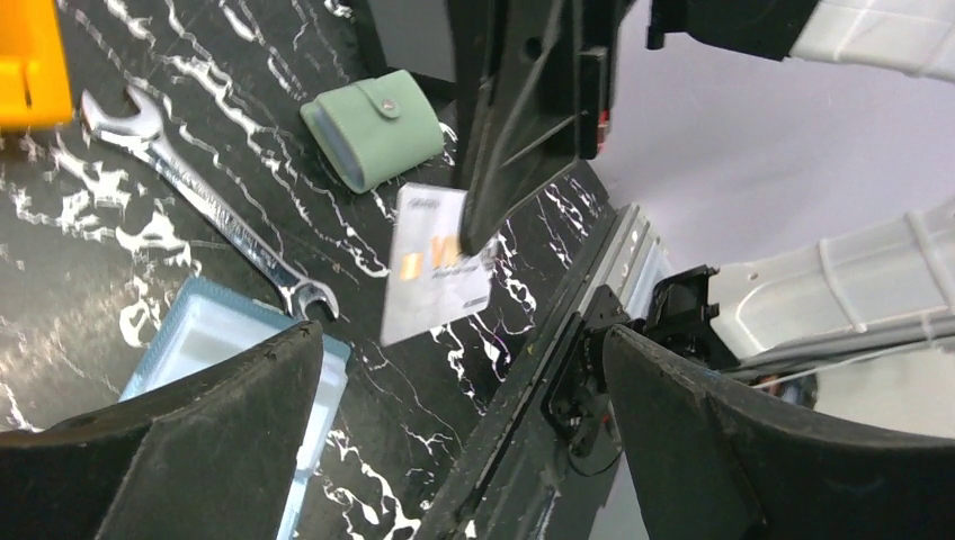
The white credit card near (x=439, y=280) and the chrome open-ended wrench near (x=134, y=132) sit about 21.4 centimeters from each other.
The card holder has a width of 7.3 centimeters.
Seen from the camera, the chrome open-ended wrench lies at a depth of 27.2 centimeters.
